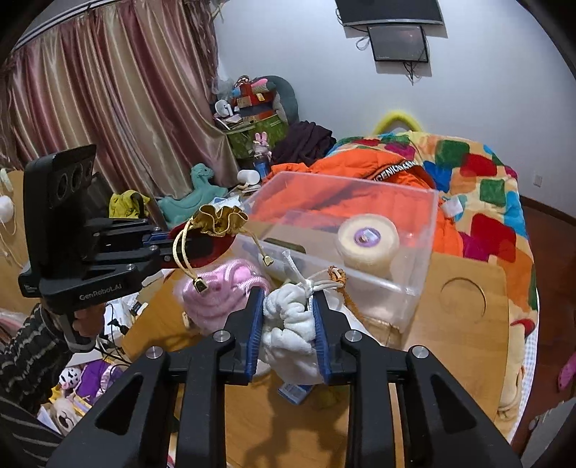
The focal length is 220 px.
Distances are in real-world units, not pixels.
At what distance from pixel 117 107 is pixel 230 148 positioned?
111.0 centimetres

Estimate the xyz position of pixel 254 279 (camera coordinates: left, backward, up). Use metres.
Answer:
(0.036, -0.269, -0.049)

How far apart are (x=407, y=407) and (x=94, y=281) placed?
0.542ft

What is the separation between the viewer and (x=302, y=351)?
0.09 metres

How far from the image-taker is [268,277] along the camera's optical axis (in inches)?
11.17

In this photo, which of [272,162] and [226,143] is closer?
[272,162]

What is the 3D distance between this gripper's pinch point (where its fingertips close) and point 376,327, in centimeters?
14.0

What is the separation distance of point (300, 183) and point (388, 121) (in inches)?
59.90

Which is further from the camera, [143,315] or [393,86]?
[393,86]

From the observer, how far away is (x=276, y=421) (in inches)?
6.43

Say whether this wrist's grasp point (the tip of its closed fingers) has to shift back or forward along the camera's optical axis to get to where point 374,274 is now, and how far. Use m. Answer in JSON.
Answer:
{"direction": "forward", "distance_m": 0.080}

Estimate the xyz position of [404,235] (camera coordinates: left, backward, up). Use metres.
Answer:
(-0.177, -0.293, 0.005)

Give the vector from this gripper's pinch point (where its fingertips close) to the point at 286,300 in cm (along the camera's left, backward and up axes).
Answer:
(0.0, 2.3, 0.6)

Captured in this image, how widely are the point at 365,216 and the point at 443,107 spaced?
1.61 meters

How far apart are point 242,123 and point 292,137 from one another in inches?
34.98

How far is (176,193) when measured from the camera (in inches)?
71.08

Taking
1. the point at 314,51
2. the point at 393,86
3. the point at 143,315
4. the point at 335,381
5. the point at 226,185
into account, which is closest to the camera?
the point at 335,381

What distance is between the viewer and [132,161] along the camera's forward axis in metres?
1.34

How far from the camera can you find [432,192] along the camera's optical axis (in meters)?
0.23

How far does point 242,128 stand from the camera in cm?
166.2

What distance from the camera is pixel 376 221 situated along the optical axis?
229 millimetres

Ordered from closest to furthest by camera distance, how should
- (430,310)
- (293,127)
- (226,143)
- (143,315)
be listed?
(430,310) → (143,315) → (293,127) → (226,143)

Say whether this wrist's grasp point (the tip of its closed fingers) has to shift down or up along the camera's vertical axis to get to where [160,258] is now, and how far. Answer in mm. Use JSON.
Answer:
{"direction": "up", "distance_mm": 23}

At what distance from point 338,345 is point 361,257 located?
0.466 feet

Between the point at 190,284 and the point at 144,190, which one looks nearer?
the point at 190,284

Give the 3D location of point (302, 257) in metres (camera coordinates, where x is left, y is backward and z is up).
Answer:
(-0.018, -0.213, -0.018)

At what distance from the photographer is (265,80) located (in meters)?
1.54
